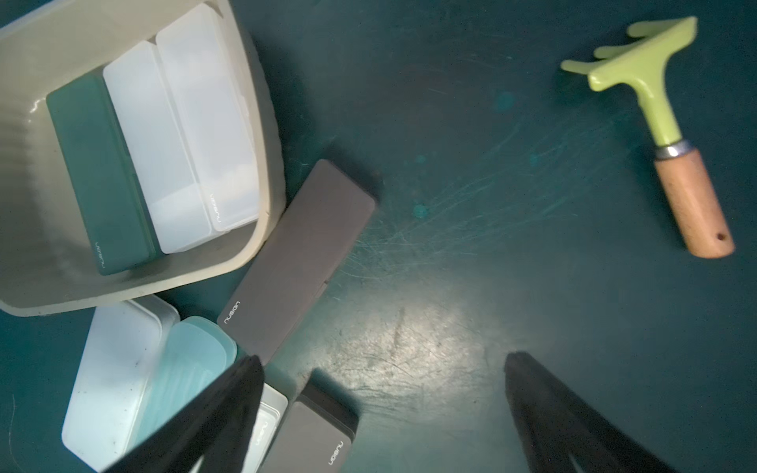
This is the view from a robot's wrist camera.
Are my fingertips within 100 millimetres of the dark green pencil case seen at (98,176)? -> nope
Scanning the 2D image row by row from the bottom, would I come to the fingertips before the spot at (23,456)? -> nope
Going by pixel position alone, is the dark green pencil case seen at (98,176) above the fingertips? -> yep
